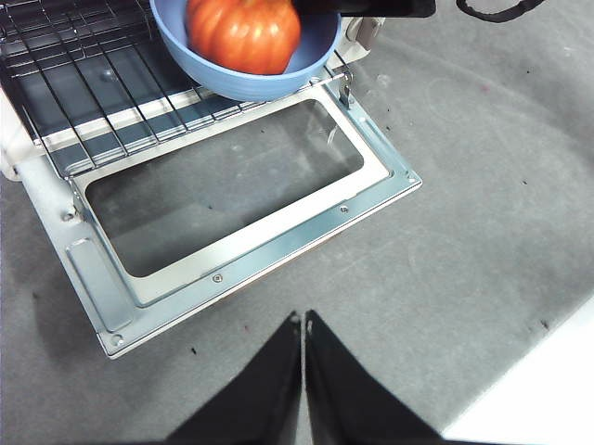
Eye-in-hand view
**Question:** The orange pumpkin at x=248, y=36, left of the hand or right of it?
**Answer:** left

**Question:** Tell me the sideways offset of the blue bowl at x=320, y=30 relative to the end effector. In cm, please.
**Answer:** right 1.2 centimetres

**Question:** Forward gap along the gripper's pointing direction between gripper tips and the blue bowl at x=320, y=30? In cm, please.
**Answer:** 25.4 centimetres

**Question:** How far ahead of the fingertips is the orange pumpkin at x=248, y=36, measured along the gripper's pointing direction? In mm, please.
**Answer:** 204 millimetres

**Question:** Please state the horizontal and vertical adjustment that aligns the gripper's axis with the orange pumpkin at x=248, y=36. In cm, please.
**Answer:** left 3.8 centimetres, up 8.9 centimetres

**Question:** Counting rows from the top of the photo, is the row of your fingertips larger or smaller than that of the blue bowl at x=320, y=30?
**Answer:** larger

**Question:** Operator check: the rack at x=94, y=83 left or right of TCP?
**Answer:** left

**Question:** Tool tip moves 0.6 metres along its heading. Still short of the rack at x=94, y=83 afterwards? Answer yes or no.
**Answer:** no

